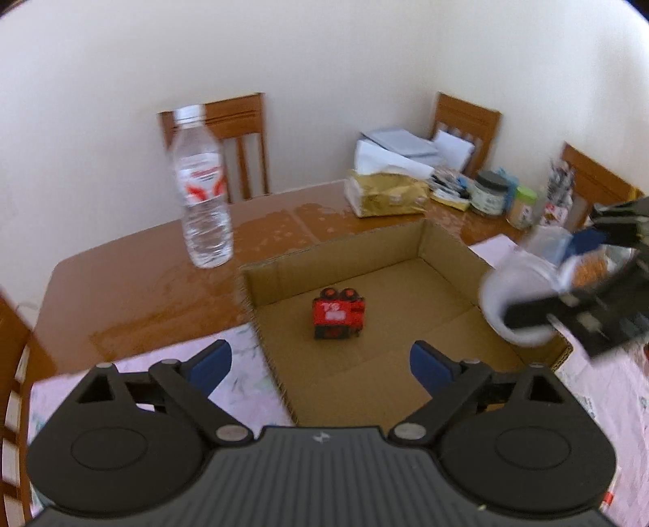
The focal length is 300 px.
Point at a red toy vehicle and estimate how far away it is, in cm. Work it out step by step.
Position in the image: (339, 313)
Edge pixels: (312, 313), (364, 313)
Size in pixels = 364 - 312 = 52 px
True size ~ 5.2 cm
Depth = focal length * true size / size in pixels = 300 * 5.2 / 52 = 30.0 cm
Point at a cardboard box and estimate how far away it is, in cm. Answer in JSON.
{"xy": [417, 279], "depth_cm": 37.2}
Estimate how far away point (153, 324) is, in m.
0.327
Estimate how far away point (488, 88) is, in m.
1.009
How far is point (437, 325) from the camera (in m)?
0.314
